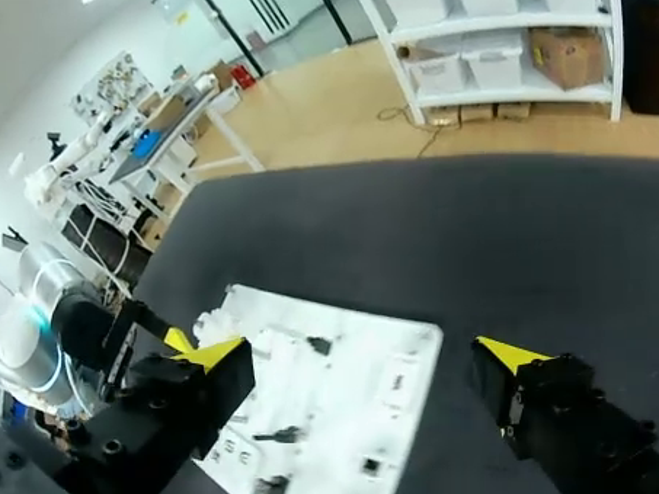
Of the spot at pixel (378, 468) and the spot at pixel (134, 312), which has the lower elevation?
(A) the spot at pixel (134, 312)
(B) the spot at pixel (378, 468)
B
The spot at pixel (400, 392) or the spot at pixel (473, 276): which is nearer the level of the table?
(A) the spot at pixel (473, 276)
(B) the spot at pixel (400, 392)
A
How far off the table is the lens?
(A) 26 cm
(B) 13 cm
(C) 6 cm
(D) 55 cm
A
